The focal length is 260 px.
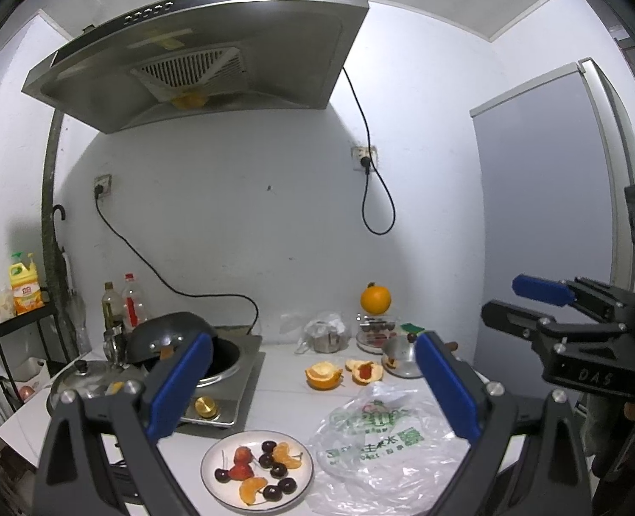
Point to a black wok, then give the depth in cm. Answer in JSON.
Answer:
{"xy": [169, 336], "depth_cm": 55.6}

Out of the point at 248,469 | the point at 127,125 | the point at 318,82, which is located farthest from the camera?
the point at 127,125

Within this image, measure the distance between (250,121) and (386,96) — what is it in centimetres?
52.9

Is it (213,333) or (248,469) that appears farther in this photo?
(213,333)

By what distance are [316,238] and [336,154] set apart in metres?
0.301

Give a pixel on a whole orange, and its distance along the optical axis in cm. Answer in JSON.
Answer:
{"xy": [376, 299], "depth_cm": 75.6}

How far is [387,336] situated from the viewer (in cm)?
77.2

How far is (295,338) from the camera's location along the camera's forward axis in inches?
34.88

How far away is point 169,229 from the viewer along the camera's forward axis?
31.24 inches

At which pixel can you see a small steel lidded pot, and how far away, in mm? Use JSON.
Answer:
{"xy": [400, 359], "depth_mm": 603}

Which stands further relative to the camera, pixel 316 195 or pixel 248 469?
pixel 316 195

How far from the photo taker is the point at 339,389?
0.594 metres

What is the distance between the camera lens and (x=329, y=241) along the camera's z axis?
0.875m

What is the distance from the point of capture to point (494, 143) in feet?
2.019

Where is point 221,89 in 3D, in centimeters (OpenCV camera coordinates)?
(-30.1, -53.7, 65.5)

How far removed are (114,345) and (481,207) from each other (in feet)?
4.887

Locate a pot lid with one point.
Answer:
[84, 376]

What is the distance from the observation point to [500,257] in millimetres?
665

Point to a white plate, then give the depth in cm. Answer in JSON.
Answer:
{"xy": [211, 457], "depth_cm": 32.2}

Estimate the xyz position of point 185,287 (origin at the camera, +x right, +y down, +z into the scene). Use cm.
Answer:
(-46.1, 10.3, 81.9)

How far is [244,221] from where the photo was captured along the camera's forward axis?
83.0 cm

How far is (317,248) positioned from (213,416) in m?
0.614

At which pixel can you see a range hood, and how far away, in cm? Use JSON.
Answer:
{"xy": [203, 60], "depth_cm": 49.7}
